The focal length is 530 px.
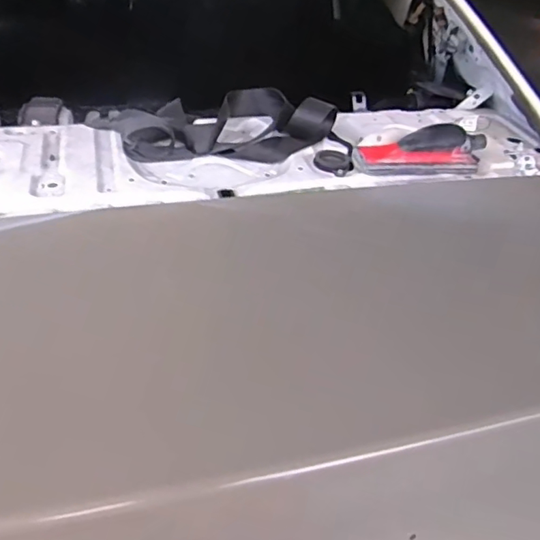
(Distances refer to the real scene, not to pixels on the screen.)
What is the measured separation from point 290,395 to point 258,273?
14.7cm

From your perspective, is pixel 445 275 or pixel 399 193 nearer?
pixel 445 275

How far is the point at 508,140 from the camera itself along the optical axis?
96.1 centimetres

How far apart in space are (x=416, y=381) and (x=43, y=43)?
5.763ft

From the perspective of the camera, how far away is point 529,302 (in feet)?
1.602

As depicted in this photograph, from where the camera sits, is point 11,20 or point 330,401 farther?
point 11,20

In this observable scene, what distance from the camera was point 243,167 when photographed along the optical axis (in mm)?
854

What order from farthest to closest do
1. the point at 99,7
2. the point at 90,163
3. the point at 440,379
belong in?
the point at 99,7
the point at 90,163
the point at 440,379

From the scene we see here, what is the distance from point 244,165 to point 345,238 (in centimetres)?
30.5

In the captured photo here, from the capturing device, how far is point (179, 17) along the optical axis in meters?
2.418

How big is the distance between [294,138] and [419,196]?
310mm

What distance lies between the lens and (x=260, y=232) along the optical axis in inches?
25.05

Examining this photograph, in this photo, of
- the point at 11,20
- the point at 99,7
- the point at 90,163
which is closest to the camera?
the point at 90,163

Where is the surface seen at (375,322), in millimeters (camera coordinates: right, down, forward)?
(117, 58, 590)

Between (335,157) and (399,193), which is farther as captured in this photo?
(335,157)

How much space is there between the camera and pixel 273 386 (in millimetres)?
621

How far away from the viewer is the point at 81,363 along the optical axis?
603 mm

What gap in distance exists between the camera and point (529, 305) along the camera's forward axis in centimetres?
48.7

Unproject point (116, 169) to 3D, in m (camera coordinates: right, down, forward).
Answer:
(-0.232, -0.152, 0.799)

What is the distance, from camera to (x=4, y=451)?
0.553m

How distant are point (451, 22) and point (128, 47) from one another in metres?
1.781

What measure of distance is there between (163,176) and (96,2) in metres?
1.923

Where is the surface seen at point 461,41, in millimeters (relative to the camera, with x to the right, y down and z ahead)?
(389, -464, 1080)
